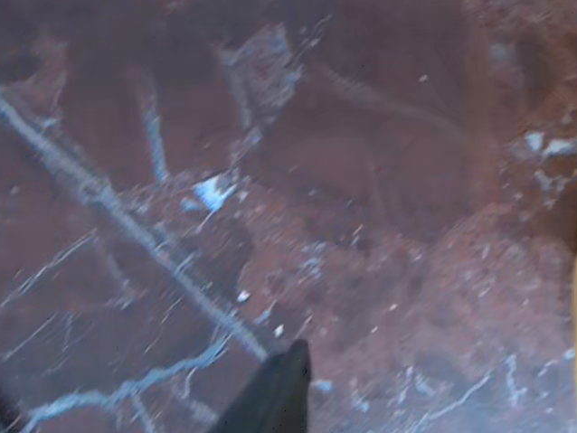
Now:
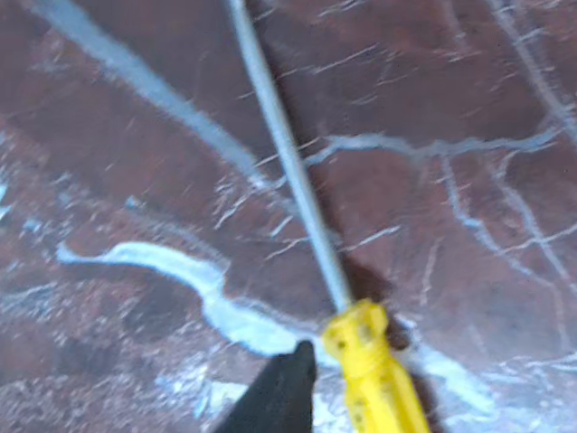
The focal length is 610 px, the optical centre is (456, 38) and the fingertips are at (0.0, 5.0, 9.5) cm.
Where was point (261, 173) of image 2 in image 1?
out of view
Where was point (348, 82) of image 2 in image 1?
[37, 356]
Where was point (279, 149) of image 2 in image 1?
out of view
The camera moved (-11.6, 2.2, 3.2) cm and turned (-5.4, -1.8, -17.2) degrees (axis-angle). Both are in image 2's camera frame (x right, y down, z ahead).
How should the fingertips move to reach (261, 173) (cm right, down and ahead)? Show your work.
Match in image 1: out of view, so can't triangulate
Depth ≈ 17.0 cm
Right of the camera ≈ -5.4 cm
Down from the camera ≈ 3.5 cm
From the fingertips = (right, down, depth) - fingertips = (-5.4, 3.5, 17.0) - (0.0, 5.0, 9.5) = (-5.4, -1.5, 7.5) cm
Is that point where the fingertips would close? no
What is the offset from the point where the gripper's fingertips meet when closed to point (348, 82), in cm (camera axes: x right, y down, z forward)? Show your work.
Match in image 1: (37, 356)
Lens distortion: small
With the camera's turn undone = (37, 356) rotated by (5.4, 1.8, 17.2) degrees = (15, 156)
Disparity in x = 15 - 348 = -333 px
Pixels from centre = 15 - 456 = -441 px
Depth = (focal length × move right - pixels from centre × move ahead) / disparity = (610 × (-11.6) - (-441) × 3.2) / (-333) = (-7076 - (-1411.2)) / (-333) = -5664.8 / (-333) = 17.0 cm
Right of the camera = (x - centre x) × depth / focal length = (348 - 456) × 17.0 / 610 = -3.0 cm
Down from the camera = (y - centre y) × depth / focal length = (82 - 38) × 17.0 / 610 = 1.2 cm
From the fingertips = (right, down, depth) - fingertips = (-3.0, 1.2, 17.0) - (0.0, 5.0, 9.5) = (-3.0, -3.8, 7.5) cm
Is that point where the fingertips would close? no
